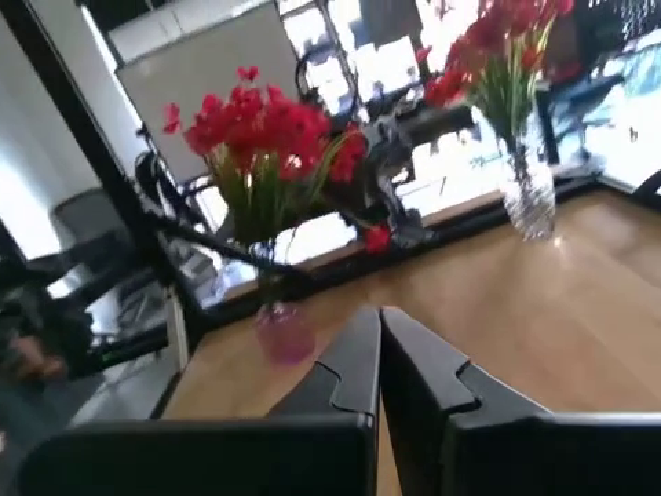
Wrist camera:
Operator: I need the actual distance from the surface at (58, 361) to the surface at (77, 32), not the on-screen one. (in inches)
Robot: Around 121.6in
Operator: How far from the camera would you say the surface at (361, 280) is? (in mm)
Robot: Around 766mm
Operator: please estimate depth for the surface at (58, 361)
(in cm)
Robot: Around 84.8cm
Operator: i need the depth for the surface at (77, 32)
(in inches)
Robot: Around 122.7in
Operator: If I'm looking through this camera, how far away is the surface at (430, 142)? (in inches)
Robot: Around 43.4in
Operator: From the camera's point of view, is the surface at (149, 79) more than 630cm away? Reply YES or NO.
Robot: NO
